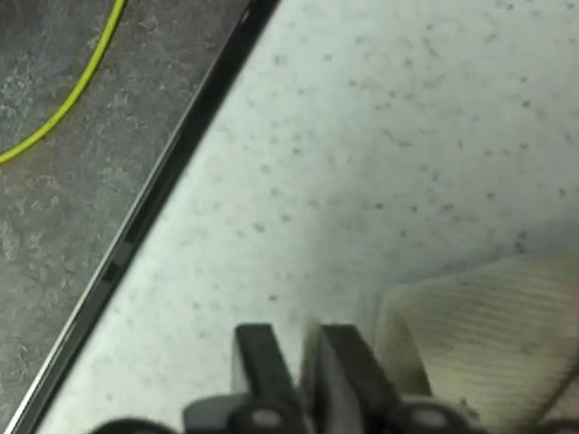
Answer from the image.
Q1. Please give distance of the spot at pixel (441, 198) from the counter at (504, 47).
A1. 3.4 cm

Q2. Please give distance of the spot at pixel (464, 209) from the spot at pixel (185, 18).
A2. 89.1 cm

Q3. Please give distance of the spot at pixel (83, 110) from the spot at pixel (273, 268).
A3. 89.3 cm

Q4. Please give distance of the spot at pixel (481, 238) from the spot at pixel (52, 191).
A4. 91.4 cm

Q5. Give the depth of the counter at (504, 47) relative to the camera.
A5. 19.3 cm

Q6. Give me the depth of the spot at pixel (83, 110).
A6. 104.1 cm

